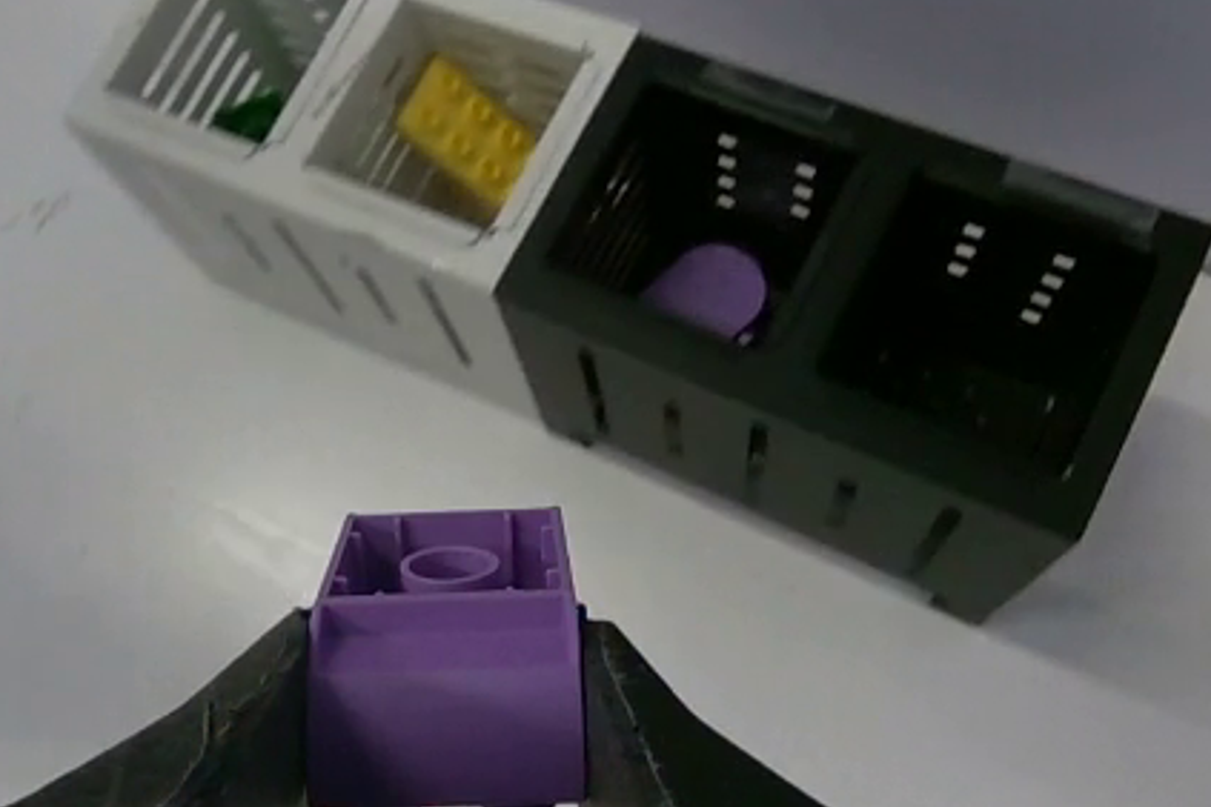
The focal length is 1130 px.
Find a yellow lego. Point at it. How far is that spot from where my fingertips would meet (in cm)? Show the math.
Where the fingertips would meet: pixel (449, 643), depth ≈ 14.9 cm
Yellow lego: pixel (450, 121), depth ≈ 43.1 cm
Ahead = object depth - fingertip depth = 43.1 - 14.9 = 28.2 cm
Right of the fingertips ≈ -1.0 cm
Down from the fingertips ≈ -16.5 cm
Straight-line distance = √(ahead² + right² + down²) = √(28.2² + (-1.0)² + (-16.5)²) = 32.7 cm
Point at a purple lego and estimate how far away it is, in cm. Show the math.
Location: (445, 636)
Edge pixels: (310, 668), (579, 662)
Size in pixels = √((579 - 310)² + (668 - 662)²) = 269 px
Real size ≈ 3.1 cm
Depth = focal length × real size / size in pixels = 1130 × 3.1 / 269 = 13.0 cm
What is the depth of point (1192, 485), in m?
0.428
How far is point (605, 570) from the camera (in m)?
0.462
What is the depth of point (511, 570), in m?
0.173
